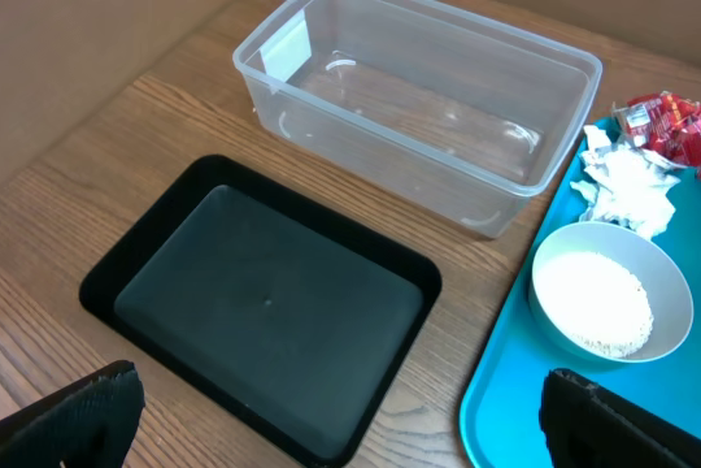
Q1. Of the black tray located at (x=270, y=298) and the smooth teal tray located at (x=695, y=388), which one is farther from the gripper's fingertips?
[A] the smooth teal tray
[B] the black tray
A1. [A]

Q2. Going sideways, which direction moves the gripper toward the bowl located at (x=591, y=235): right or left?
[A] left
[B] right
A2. [B]

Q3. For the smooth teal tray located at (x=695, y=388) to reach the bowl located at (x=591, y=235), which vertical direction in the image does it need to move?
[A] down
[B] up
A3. [B]

